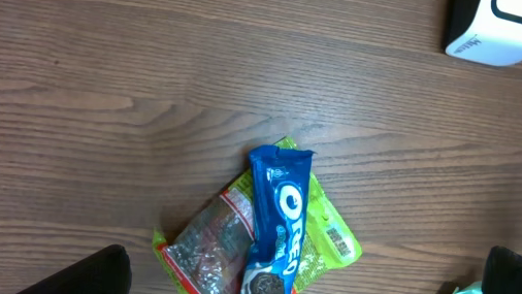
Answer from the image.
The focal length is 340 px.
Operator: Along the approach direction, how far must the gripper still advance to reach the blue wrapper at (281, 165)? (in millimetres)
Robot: Estimated 180 millimetres.
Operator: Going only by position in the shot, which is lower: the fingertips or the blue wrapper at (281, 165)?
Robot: The fingertips are lower in the shot.
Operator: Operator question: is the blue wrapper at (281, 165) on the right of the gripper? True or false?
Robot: false
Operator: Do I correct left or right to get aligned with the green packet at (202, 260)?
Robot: Left.
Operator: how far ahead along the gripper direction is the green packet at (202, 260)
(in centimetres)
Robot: About 14.8 centimetres, forward only.
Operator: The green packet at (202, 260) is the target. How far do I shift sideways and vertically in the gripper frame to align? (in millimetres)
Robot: In the end effector's frame, pointing the fingers straight at the green packet at (202, 260) calls for a shift of 87 millimetres left and 146 millimetres down.
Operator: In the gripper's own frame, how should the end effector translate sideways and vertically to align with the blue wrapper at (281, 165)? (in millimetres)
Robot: It's 18 millimetres left and 69 millimetres down in the gripper's frame.
